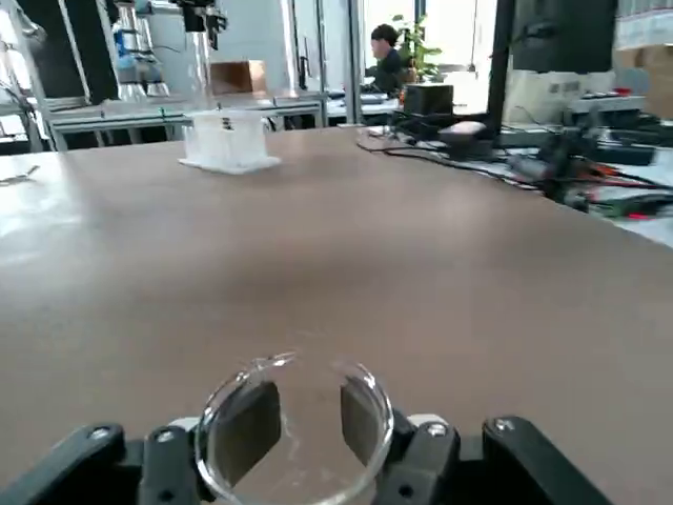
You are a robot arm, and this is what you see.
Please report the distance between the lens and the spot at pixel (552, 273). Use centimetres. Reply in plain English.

The camera is separated from the spot at pixel (552, 273) by 31.7 cm.

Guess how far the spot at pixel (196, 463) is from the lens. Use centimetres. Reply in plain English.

Looking through the camera, the spot at pixel (196, 463) is about 11.4 cm away.

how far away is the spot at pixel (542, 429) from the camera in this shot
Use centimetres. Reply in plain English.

The spot at pixel (542, 429) appears at a camera distance of 18.0 cm.

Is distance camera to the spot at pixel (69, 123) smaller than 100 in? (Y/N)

Y

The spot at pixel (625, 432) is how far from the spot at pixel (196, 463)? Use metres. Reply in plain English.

A string stretched from the spot at pixel (196, 463) to the spot at pixel (625, 432) would measure 0.178 m.

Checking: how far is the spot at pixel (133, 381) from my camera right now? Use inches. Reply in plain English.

Seen from the camera, the spot at pixel (133, 381) lies at a depth of 8.9 in.

